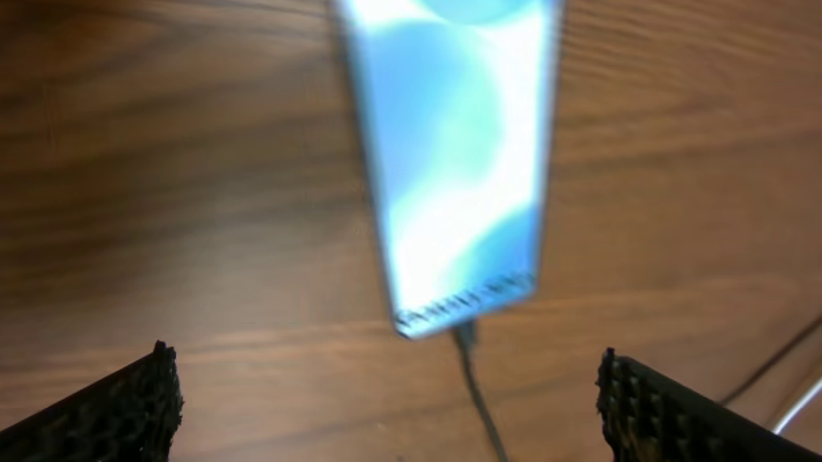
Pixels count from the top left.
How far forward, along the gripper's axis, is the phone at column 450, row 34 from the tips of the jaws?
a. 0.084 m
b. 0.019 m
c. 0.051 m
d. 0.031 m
a
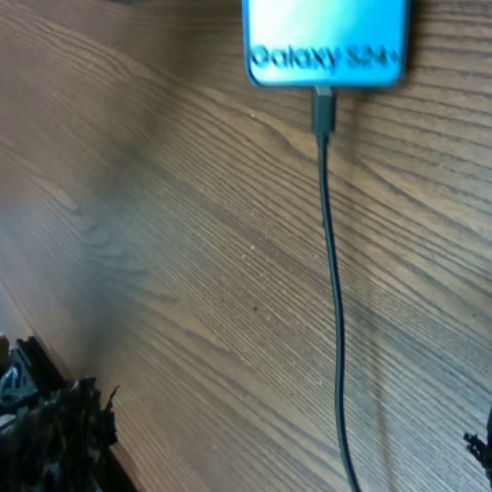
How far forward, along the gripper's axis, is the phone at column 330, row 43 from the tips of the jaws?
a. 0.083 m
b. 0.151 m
b
